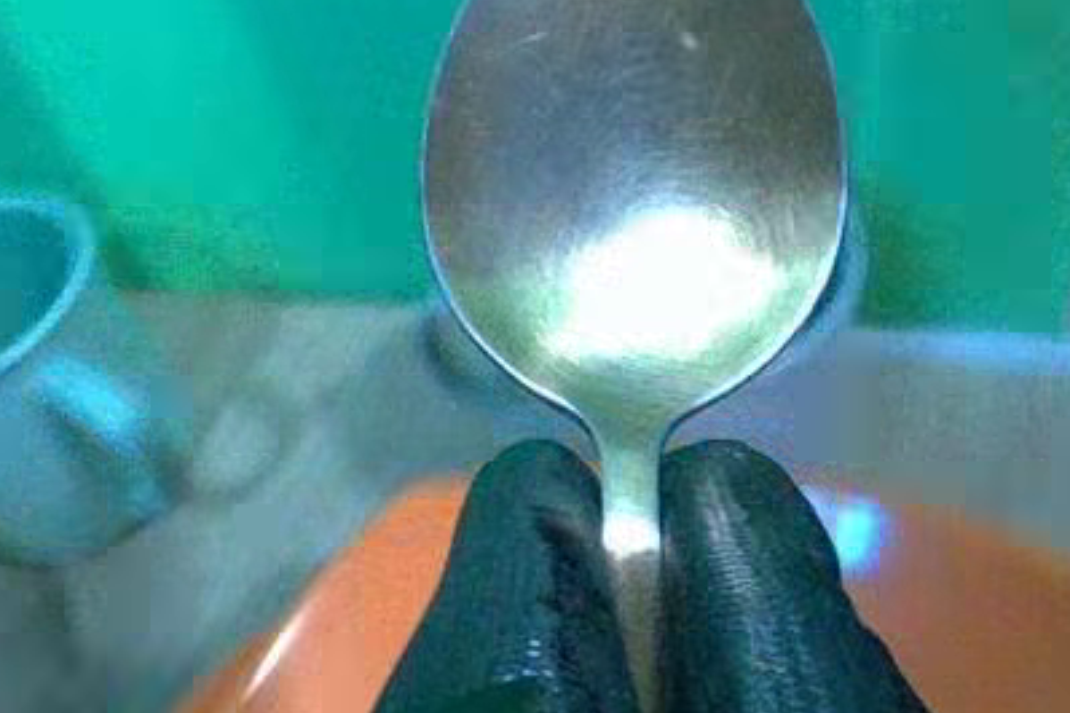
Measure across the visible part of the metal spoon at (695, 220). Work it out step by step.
Real span ~ 4.4 cm
Edges: (469, 338), (843, 144)
Span in pixels = sqrt((843 - 469)**2 + (338 - 144)**2) = 421 px
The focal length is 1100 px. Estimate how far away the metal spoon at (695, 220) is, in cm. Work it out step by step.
Distance from the camera = focal length * real span / span in pixels = 1100 * 4.4 / 421 = 11.5 cm
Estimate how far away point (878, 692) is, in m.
0.066
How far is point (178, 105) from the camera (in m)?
0.315
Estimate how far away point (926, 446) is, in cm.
28.8
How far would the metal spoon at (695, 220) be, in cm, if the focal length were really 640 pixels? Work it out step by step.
Distance from the camera = focal length * real span / span in pixels = 640 * 4.4 / 421 = 6.7 cm
